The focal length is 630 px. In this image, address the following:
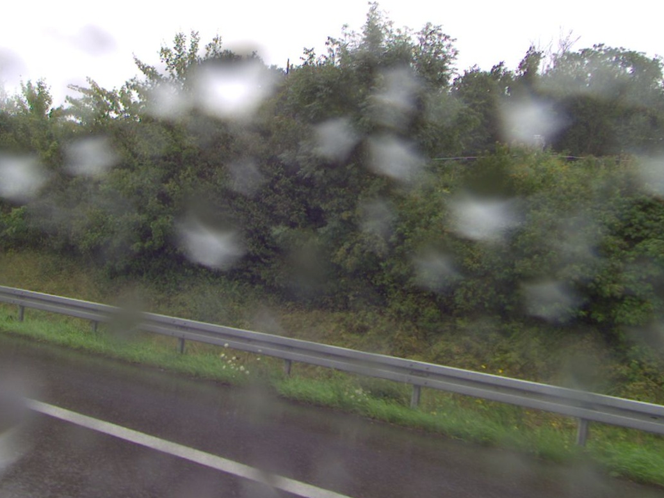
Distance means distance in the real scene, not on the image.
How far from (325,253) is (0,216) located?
35.2 ft

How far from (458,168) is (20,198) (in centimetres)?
1344

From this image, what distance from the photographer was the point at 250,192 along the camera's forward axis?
48.5 ft

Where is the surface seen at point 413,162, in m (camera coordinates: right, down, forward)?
(1.60, -1.69, 13.32)

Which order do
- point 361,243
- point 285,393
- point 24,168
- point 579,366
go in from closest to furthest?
point 285,393
point 579,366
point 361,243
point 24,168

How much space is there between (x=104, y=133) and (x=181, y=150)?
11.8 ft

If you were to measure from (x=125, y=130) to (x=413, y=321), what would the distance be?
969cm

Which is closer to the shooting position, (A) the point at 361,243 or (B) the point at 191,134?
(A) the point at 361,243

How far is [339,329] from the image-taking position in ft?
42.2

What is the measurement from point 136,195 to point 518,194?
8.96m

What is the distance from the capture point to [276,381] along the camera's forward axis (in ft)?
30.0

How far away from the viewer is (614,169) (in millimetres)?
12147

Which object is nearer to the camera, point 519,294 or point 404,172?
point 519,294

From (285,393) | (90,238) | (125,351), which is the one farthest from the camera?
(90,238)

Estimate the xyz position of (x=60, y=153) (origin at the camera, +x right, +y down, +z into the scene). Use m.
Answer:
(-7.86, -2.69, 17.55)

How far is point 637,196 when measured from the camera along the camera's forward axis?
11.9 metres

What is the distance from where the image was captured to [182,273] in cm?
1536

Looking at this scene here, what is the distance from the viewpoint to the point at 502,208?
1237 cm

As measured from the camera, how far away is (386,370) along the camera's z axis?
8823mm

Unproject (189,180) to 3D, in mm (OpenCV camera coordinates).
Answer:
(-3333, -1551, 14527)

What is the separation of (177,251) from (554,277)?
8.23 m

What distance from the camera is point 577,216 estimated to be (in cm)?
1164

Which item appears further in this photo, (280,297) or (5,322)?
(280,297)
